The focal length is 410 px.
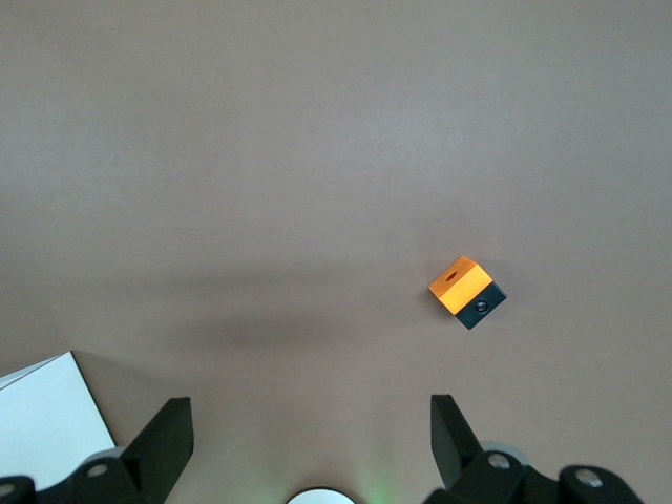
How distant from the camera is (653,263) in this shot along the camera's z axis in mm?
621

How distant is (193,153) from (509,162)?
0.47 m

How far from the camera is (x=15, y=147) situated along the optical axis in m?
0.61

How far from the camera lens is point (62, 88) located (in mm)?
598

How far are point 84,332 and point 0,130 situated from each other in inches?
13.08

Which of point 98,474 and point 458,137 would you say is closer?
point 98,474

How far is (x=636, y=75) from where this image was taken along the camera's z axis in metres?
0.58

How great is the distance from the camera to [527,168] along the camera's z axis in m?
0.60

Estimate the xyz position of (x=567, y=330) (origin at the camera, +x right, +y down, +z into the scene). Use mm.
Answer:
(364, 122, 641)

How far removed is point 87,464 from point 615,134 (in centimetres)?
71.7

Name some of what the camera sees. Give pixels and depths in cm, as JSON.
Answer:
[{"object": "orange block", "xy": [461, 286], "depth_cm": 56.0}]

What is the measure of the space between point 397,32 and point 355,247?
31.6 cm

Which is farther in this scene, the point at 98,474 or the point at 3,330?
the point at 3,330

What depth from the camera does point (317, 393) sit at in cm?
66.8

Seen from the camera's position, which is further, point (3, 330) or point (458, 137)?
point (3, 330)

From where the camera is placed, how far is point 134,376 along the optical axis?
66.9 cm

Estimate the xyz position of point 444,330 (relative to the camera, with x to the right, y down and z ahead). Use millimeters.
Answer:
(169, 122, 646)

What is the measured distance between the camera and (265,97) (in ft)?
1.95
